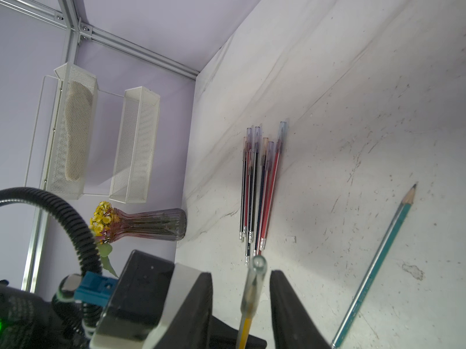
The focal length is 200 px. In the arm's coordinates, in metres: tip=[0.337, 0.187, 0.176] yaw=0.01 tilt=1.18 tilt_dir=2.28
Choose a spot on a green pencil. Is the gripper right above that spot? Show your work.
Green pencil: at (377, 263)
Where the gripper would land: (390, 264)
Error right in the picture ≈ -0.009 m
Error up in the picture ≈ 0.001 m
Picture right, in the arm's axes = (cos(yaw), sin(yaw)) = (cos(0.01), sin(0.01)) = (1.000, 0.010)
Picture up, in the arm's axes = (-sin(yaw), cos(yaw)) = (-0.010, 1.000)
Move = error right × picture right + error up × picture up = -0.009 × (1.000, 0.010) + 0.001 × (-0.010, 1.000) = (-0.009, 0.001) m
New position = tip + move = (0.337, 0.187) + (-0.009, 0.001) = (0.328, 0.188) m
Distance to move = √((-0.009)² + 0.001²) = 0.009 m
Lined up (within 0.02 m)? 0.009 < 0.02, so yes
